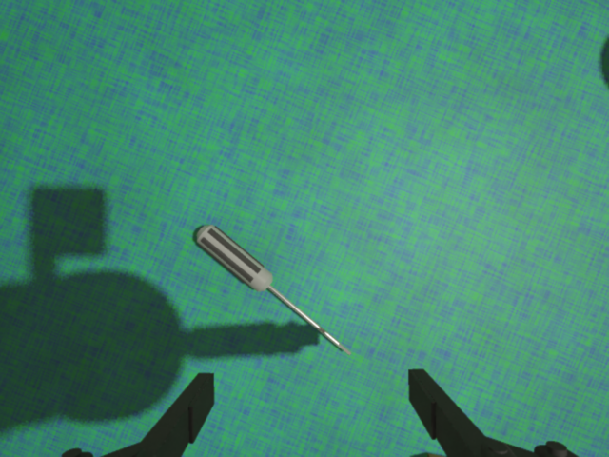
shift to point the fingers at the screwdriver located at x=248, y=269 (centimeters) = 3.7 to the left, then 4.1 up
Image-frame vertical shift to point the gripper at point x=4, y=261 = up
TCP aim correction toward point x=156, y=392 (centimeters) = 10.0 to the left, then 4.1 down
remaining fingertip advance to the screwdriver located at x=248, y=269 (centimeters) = 6.9
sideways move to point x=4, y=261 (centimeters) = 19.9 to the left
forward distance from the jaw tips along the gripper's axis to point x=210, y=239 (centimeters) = 6.9
